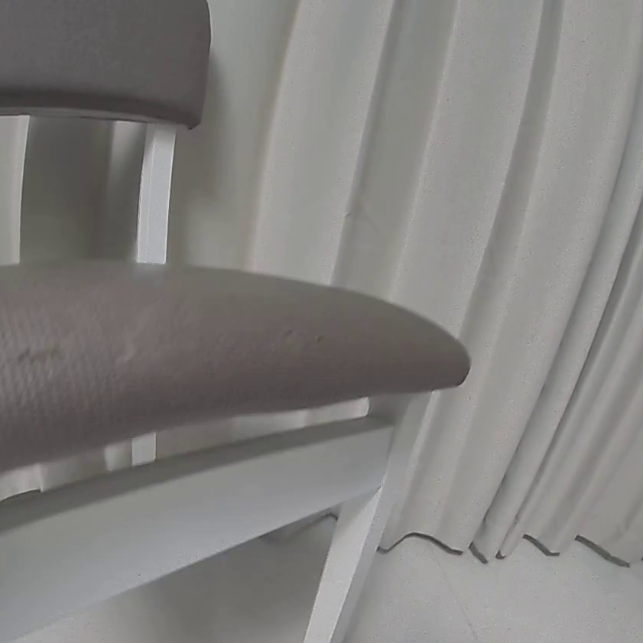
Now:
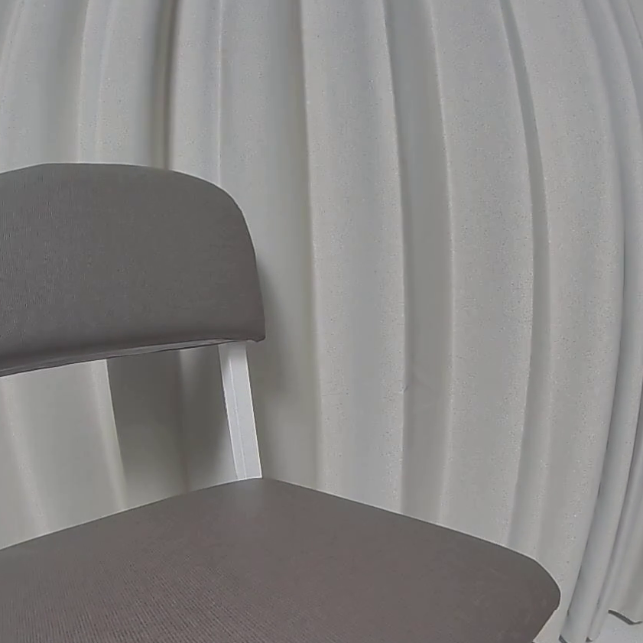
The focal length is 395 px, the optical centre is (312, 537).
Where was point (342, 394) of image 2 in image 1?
[281, 219]
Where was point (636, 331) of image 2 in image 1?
[616, 237]
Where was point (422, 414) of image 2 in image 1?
[364, 254]
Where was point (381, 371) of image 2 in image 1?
[326, 196]
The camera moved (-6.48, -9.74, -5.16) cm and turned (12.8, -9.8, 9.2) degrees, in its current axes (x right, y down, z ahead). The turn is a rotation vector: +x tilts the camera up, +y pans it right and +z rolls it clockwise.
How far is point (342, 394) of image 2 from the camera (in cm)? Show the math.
Match in image 1: (281, 219)
Lens distortion: too large to triangulate
Depth ≈ 59.6 cm
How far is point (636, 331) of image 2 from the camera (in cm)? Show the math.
Match in image 1: (616, 237)
Lens distortion: too large to triangulate
Depth ≈ 47.7 cm
